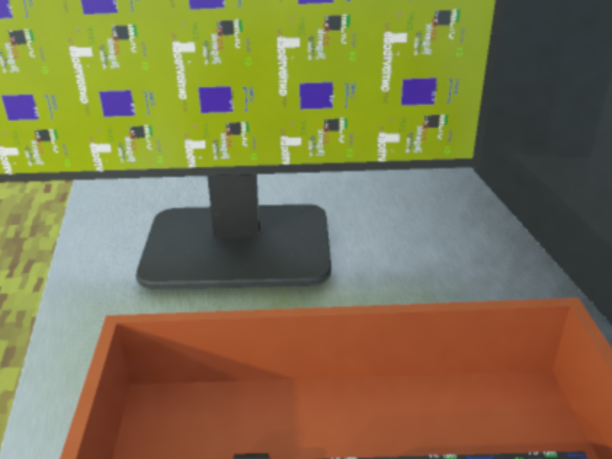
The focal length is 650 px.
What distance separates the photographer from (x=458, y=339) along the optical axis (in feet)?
1.849

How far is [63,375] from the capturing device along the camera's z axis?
0.588 metres

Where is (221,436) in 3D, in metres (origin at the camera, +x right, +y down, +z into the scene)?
(-0.069, 0.170, 0.522)

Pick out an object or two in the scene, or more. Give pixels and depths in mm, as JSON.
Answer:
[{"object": "monitor", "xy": [221, 64], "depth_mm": 659}]

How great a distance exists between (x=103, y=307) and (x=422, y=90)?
1.313 ft

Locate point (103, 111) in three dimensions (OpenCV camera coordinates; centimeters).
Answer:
(-21.3, -12.5, 67.9)

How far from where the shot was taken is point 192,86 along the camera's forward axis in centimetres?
66.9

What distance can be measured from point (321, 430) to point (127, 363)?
0.181 m

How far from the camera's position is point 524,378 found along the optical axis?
1.900 ft

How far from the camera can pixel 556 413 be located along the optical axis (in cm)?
54.4

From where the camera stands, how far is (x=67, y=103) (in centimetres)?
67.4

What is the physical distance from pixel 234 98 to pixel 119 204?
11.17 inches

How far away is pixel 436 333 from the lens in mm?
559

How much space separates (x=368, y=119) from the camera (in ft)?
2.277

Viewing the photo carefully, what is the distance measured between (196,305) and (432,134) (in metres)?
0.308
